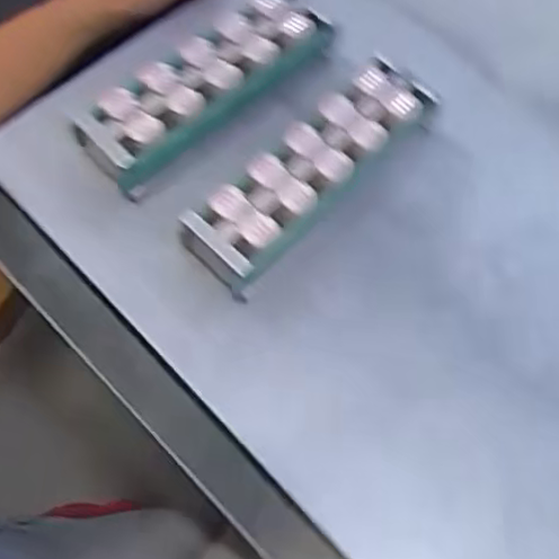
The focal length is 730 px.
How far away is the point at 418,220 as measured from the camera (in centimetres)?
49.9

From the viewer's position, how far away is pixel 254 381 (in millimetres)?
457

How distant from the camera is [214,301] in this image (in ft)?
1.569

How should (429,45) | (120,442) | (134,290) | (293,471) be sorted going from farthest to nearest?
1. (120,442)
2. (429,45)
3. (134,290)
4. (293,471)

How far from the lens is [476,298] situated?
487mm

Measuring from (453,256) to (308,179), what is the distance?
0.377ft

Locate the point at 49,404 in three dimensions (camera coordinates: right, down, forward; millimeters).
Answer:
(-330, 179, 1062)

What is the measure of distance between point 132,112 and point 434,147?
0.207m

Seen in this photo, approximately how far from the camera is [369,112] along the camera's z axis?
1.598 ft

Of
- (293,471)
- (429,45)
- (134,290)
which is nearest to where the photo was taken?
(293,471)

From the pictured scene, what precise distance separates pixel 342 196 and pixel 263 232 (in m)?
0.073

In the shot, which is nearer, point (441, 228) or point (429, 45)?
point (441, 228)

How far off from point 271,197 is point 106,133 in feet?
0.388

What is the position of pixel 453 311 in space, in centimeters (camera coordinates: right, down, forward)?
(11.6, 2.1, 48.4)

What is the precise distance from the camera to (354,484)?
0.429 m

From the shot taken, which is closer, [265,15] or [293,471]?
[293,471]

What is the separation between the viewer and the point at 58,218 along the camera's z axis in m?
0.510

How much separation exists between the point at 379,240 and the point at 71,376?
65.5 cm

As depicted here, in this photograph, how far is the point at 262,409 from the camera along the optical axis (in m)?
0.449

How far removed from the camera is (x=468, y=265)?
1.621ft

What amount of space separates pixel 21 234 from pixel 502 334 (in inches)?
13.25

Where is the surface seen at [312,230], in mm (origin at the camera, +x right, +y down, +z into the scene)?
(23, -33, 493)

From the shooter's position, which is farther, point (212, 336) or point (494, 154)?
point (494, 154)
